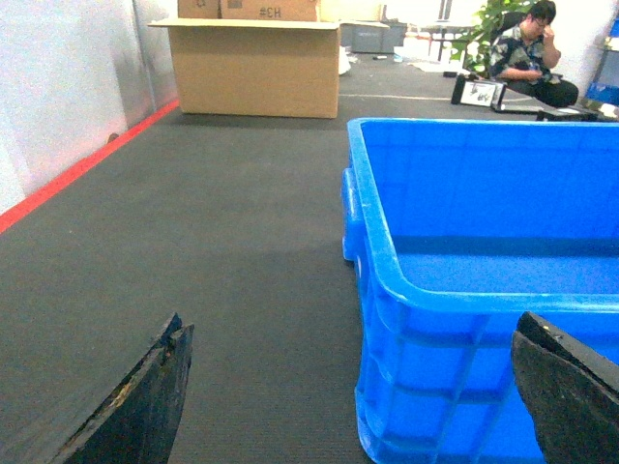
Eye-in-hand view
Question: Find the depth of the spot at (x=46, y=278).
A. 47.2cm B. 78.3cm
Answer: A.

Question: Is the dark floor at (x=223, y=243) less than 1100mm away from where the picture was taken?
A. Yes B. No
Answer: A.

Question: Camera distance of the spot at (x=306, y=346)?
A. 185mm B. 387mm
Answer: B.

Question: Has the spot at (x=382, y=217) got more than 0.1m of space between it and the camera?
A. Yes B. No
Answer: A.

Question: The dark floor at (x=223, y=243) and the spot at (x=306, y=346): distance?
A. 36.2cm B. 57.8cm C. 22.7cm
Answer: C.

